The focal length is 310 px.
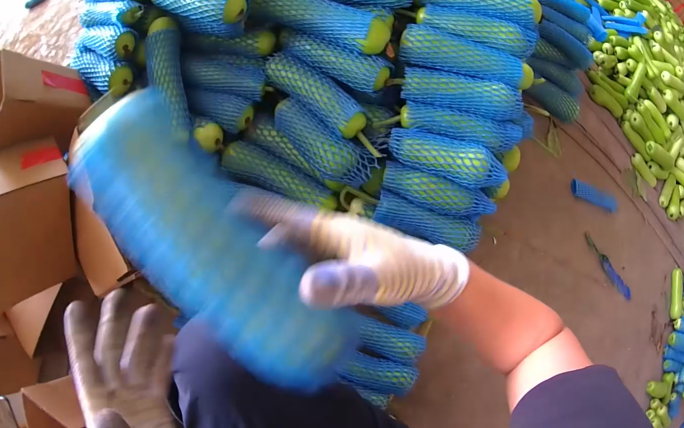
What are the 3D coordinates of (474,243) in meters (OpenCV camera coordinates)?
(0.266, 0.058, 0.577)

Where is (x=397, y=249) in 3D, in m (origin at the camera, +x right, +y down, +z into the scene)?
(0.037, 0.024, 0.205)

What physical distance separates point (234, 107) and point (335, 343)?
0.511 metres

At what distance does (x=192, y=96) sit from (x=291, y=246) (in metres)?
0.507

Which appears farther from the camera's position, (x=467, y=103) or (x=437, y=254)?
(x=467, y=103)

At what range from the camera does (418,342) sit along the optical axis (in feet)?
1.824

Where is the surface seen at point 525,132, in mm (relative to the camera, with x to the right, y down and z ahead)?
(356, -161, 509)

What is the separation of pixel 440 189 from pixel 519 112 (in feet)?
0.715

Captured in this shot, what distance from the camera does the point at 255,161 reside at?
0.605 meters

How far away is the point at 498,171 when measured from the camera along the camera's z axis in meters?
0.493

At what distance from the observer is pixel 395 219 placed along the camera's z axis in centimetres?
56.9

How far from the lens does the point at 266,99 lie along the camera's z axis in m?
0.609

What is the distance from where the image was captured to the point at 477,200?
1.771 ft

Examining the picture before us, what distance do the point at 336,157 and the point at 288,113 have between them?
5.17 inches

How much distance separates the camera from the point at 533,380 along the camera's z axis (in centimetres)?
19.5

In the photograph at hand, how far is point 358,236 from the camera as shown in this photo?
8.01 inches

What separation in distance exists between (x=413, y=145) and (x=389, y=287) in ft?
1.272

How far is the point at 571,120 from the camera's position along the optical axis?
2.463 ft

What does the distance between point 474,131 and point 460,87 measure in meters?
0.083
